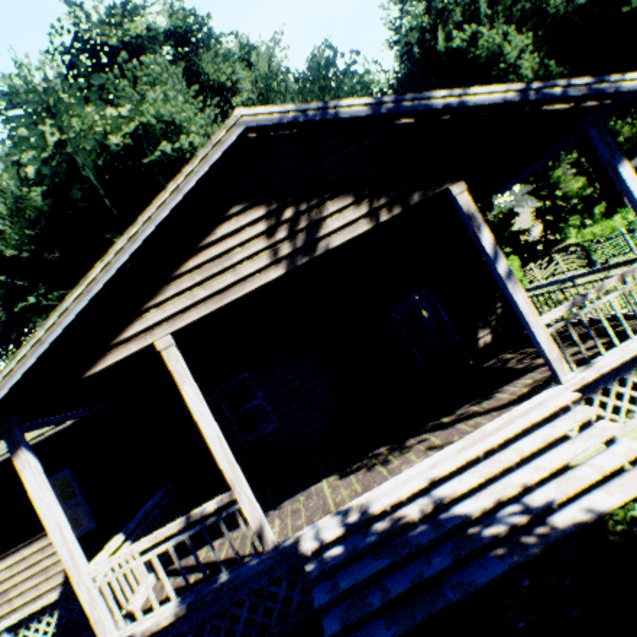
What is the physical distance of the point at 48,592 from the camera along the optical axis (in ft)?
35.7

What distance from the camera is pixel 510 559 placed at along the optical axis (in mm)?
5327

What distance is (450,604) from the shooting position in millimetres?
5130

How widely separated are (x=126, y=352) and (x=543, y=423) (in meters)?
6.26

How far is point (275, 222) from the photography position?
6.95 meters

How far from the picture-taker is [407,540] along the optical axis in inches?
236

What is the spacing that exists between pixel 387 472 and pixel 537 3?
130 feet

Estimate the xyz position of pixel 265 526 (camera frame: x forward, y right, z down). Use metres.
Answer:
(6.56, -0.77, 2.95)

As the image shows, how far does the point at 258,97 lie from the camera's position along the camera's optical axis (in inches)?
1323

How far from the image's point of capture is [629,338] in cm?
730

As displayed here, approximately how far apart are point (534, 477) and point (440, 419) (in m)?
2.90

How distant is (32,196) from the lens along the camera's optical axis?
18761 mm

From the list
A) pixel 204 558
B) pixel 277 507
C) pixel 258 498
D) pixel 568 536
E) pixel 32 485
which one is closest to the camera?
pixel 568 536

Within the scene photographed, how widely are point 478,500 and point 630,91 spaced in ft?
20.7

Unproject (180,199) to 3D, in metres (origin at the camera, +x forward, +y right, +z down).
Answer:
(6.35, -1.93, -1.66)

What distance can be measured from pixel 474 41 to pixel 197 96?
19.4m

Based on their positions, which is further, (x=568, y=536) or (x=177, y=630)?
(x=177, y=630)

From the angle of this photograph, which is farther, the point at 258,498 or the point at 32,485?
the point at 258,498

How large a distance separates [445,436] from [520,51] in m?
32.8

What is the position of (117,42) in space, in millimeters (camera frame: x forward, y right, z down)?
(26592, -11794, -16135)

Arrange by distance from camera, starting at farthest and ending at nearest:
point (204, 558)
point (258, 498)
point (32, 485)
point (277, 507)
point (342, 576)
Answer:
point (258, 498) > point (277, 507) > point (204, 558) > point (32, 485) > point (342, 576)

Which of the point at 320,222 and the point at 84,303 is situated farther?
the point at 320,222

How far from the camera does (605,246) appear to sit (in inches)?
869
